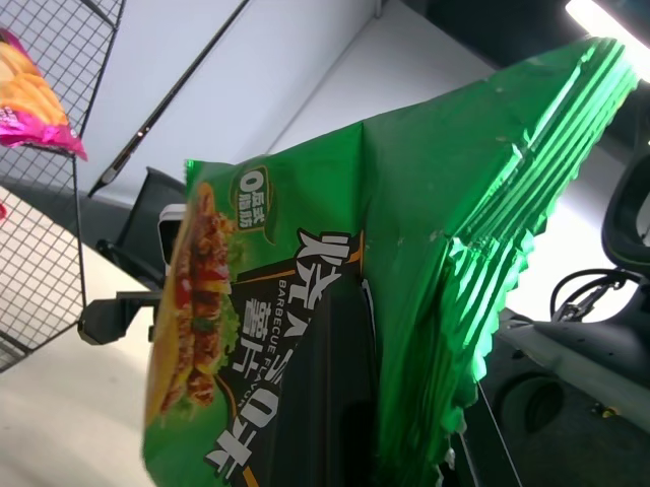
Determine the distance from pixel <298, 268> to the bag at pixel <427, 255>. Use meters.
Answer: ~0.060 meters.
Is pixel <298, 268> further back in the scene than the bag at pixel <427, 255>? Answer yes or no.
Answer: Yes.
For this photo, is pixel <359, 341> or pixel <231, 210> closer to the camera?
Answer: Pixel <359, 341>.
